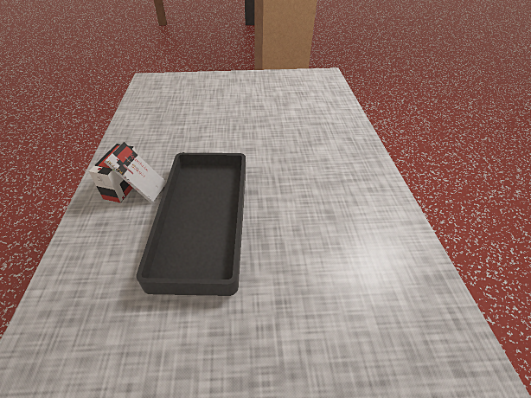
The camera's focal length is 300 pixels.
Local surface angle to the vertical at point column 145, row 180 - 39°
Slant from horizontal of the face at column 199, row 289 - 90°
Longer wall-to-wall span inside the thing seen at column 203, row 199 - 23.7 cm
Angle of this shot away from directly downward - 45°
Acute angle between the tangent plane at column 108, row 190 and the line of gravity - 0°
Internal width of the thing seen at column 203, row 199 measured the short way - 10.8 cm
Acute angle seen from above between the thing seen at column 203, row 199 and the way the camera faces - 1°
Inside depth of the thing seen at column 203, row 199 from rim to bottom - 2.3 cm
